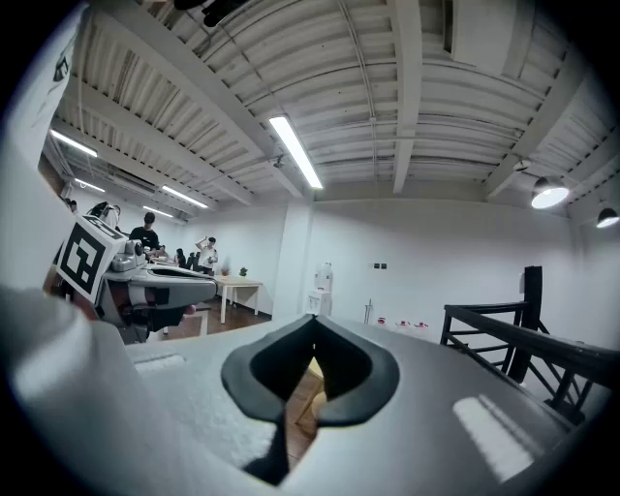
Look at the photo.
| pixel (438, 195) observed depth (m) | 2.0 |
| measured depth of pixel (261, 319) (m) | 2.7 |
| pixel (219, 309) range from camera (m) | 2.7 |
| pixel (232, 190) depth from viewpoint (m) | 3.0 |
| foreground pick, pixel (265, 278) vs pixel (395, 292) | pixel (395, 292) |
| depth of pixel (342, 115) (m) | 1.4 |
